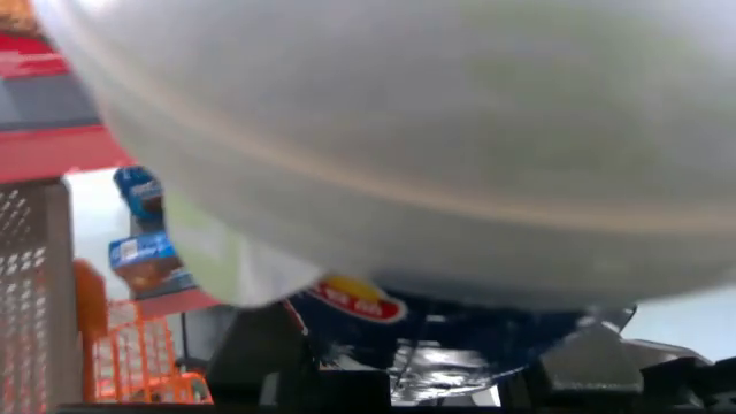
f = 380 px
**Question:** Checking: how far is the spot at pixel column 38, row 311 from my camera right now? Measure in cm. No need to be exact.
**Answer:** 28 cm.

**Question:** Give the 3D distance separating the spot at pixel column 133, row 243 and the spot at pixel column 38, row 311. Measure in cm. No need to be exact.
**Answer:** 33 cm.

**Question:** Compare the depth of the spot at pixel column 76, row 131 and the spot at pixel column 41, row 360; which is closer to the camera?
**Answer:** The spot at pixel column 41, row 360.

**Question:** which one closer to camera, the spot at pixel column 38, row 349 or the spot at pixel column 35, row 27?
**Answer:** The spot at pixel column 38, row 349.

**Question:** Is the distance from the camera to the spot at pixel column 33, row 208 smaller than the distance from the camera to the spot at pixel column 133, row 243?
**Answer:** Yes.

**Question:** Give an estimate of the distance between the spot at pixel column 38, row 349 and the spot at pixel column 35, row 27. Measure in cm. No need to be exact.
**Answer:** 26 cm.

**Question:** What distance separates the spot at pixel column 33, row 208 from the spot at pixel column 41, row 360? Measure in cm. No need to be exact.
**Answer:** 13 cm.

